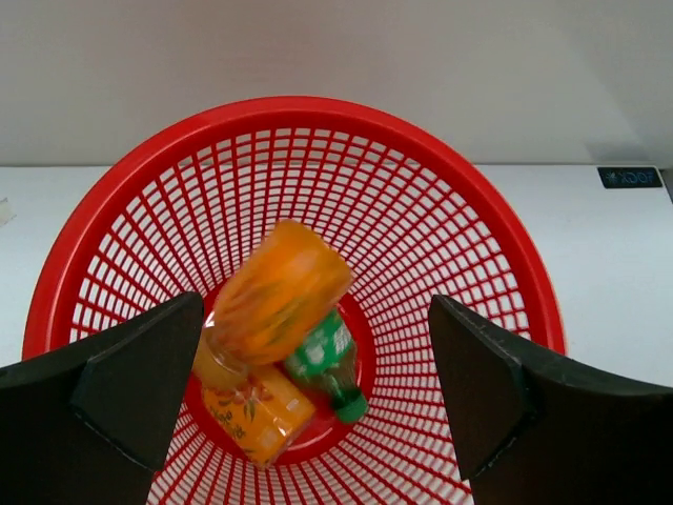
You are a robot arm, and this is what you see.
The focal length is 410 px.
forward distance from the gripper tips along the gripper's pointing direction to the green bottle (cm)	6.4
